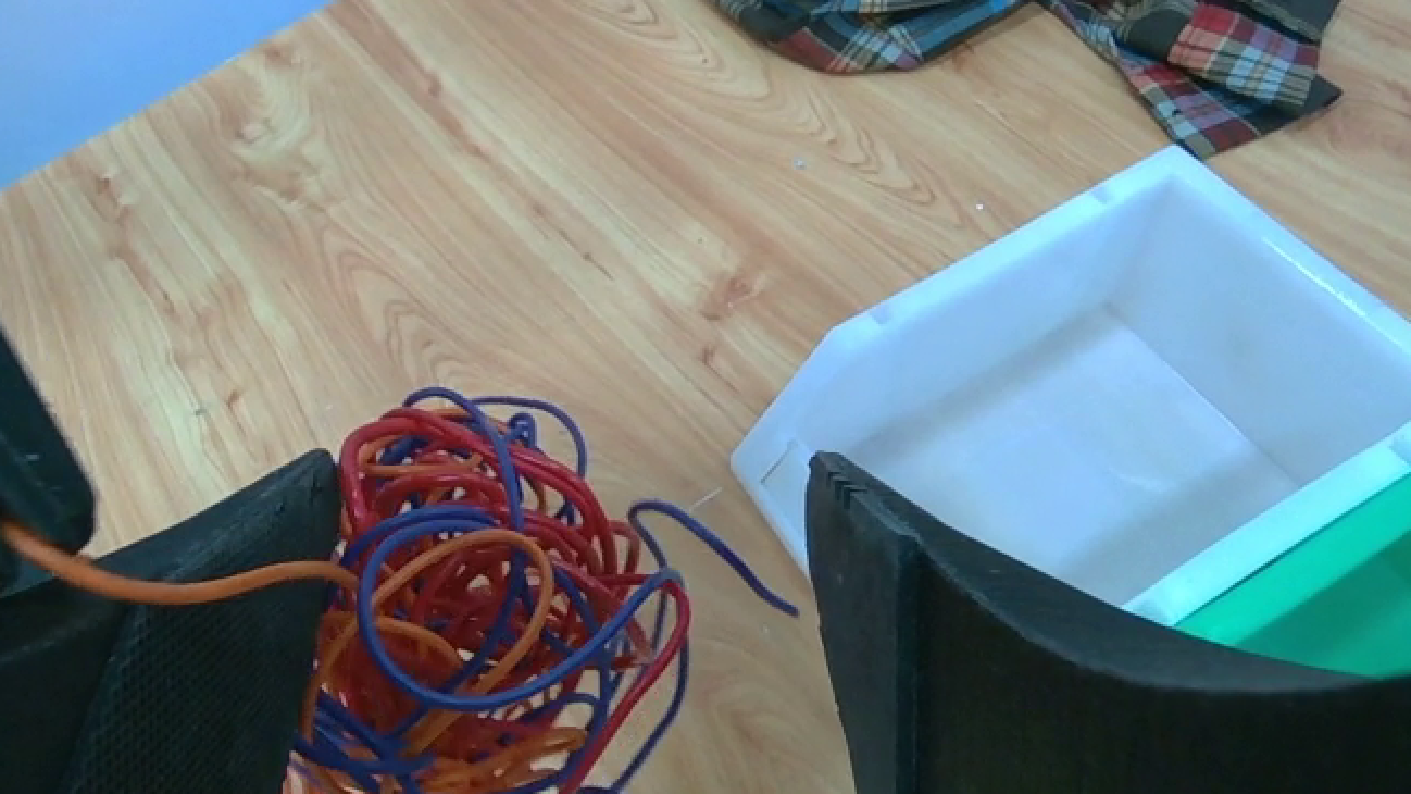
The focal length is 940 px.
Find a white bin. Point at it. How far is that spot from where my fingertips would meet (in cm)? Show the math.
Where the fingertips would meet: at (573, 478), depth ≈ 14.9 cm
White bin: at (1135, 394), depth ≈ 35.2 cm
Forward = object depth − fingertip depth = 35.2 − 14.9 = 20.3 cm
Right of the fingertips ≈ 20.5 cm
Down from the fingertips ≈ -0.5 cm
Total distance = √(forward² + right² + down²) = √(20.3² + 20.5² + (-0.5)²) = 28.9 cm
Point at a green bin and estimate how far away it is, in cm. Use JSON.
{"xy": [1403, 594], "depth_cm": 30.0}
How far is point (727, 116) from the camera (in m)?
0.460
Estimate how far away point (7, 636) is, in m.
0.076
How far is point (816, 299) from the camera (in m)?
0.396
